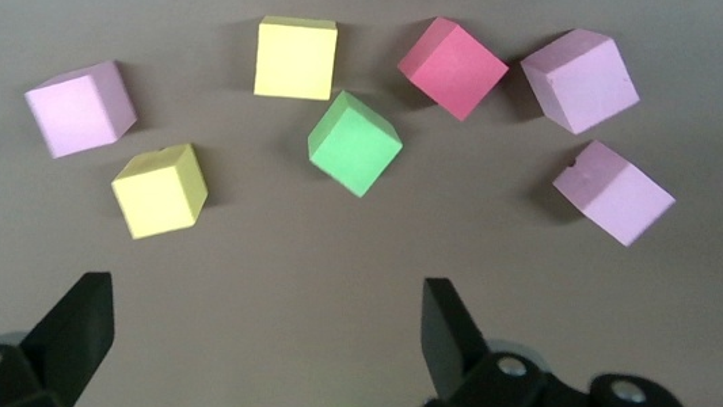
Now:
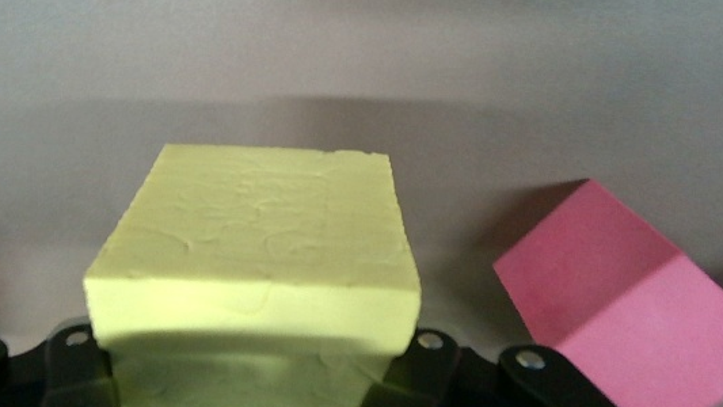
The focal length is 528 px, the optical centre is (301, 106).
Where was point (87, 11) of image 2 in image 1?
out of view
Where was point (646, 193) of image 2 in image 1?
[465, 23]
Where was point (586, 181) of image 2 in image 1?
[436, 19]
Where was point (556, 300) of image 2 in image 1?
[417, 62]
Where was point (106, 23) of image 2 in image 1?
out of view
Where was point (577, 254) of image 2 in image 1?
[427, 45]
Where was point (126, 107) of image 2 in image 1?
out of view
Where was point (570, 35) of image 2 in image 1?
out of view
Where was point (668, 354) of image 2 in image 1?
[460, 73]
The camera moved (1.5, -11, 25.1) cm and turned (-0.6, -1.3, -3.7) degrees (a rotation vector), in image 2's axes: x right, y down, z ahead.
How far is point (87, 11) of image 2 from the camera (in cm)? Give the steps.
Same point in image 1: out of view, so can't triangulate
Depth by eye ~ 21.9 cm
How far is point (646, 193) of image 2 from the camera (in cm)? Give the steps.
Same point in image 1: (465, 23)
Lens distortion: small
With the camera's turn undone = (465, 23) rotated by (0.6, 1.3, 3.7) degrees = (484, 28)
Disparity in y = 28 - 193 = -165 px
Pixels from centre = 28 - 106 = -78 px
Depth = (focal length * move down - pixels from centre * move ahead) / disparity = (528 * (-11) - (-78) * 25.1) / (-165) = (-5808 - (-1957.8)) / (-165) = -3850.2 / (-165) = 23.3 cm
